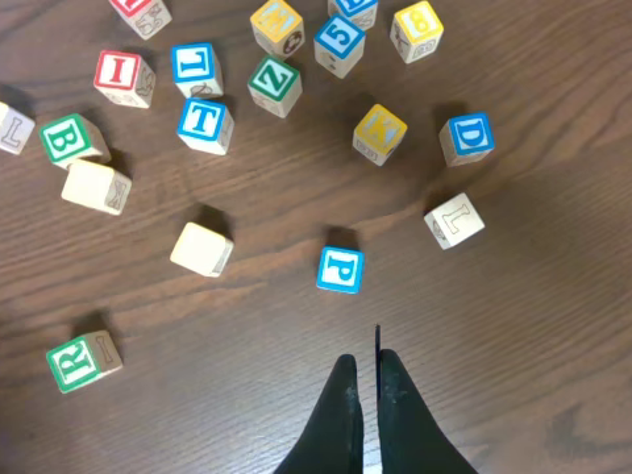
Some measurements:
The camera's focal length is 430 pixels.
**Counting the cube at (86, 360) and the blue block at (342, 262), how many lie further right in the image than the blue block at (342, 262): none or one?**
none

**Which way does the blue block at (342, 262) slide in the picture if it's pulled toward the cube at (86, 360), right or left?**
left

